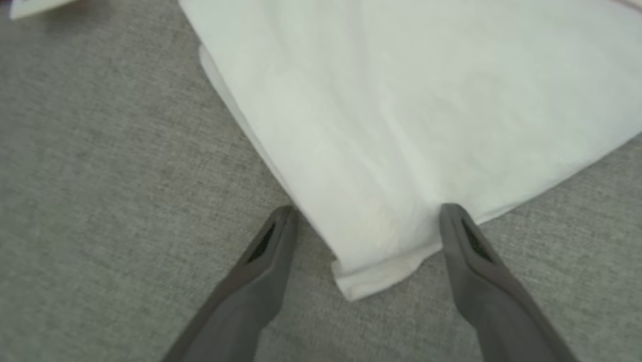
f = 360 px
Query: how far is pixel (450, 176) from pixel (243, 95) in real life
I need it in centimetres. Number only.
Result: 6.0
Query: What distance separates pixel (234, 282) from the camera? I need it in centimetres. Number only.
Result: 8.0
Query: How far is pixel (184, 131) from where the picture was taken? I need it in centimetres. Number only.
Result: 11.3
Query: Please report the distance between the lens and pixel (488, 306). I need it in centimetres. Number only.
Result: 7.2
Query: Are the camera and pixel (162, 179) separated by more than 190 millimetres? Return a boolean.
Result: false
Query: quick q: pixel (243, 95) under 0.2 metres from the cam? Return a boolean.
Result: true
